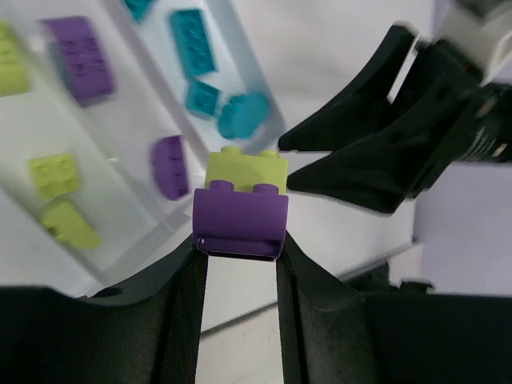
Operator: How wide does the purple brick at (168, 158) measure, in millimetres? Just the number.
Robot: 34
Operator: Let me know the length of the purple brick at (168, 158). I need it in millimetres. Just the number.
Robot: 62
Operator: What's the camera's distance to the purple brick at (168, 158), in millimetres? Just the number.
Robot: 303
